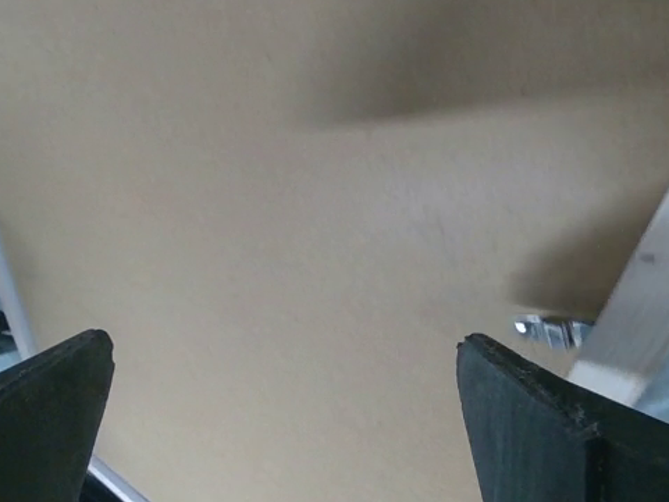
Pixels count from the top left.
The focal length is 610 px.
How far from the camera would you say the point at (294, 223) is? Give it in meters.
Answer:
The depth is 0.206 m.
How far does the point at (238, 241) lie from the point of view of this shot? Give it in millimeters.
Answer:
About 230 mm.
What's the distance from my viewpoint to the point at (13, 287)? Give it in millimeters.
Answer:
404 mm from the camera.
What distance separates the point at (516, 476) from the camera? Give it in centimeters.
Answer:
I'd say 10.7 cm.
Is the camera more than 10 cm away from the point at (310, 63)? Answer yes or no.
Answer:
Yes.
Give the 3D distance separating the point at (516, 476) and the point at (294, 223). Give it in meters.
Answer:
Straight line: 0.120 m.
